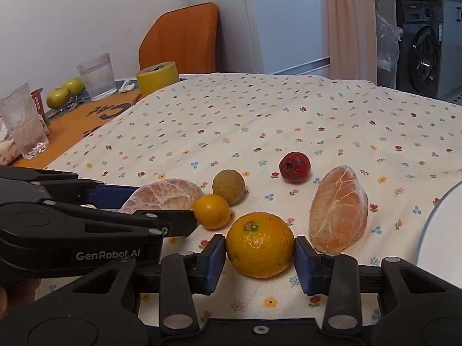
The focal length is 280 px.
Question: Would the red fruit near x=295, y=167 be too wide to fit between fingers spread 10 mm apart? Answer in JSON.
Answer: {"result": true}

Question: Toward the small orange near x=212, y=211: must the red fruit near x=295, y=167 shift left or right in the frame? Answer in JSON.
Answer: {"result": "left"}

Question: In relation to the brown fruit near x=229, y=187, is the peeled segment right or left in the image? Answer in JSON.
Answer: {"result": "right"}

